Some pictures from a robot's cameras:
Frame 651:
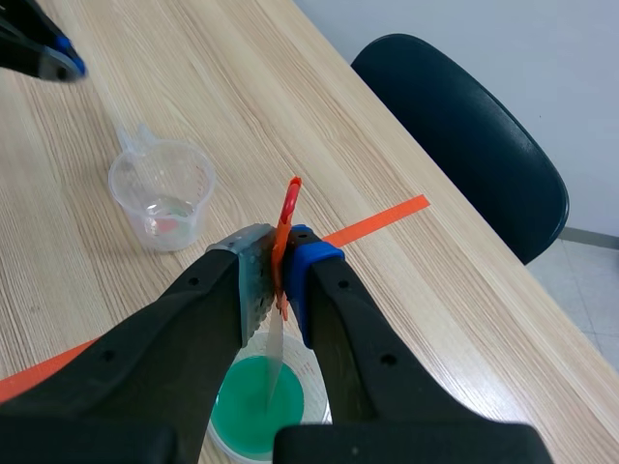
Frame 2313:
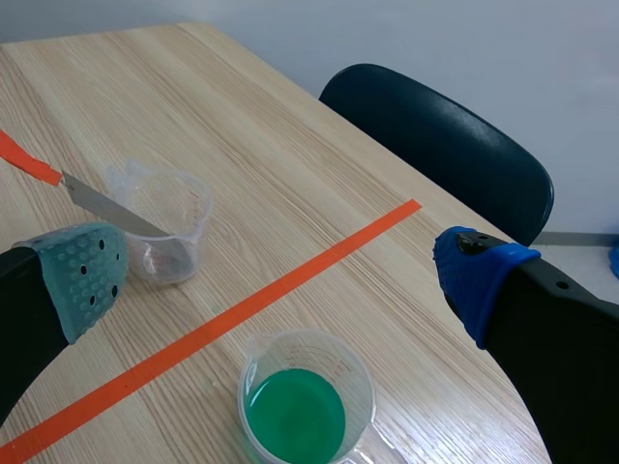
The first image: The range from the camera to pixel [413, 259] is 47.1 cm.
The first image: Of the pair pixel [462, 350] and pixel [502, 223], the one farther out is pixel [502, 223].
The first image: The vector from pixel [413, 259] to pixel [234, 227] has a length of 22.1 cm.
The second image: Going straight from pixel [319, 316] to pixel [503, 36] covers 91.2 cm.
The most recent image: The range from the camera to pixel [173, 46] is 73.1 cm.
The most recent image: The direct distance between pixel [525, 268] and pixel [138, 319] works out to 35.3 cm.
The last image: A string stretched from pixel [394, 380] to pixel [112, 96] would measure 57.7 cm.
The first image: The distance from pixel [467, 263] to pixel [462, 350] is 11.7 cm.
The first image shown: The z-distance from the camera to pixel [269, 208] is 46.1 cm.
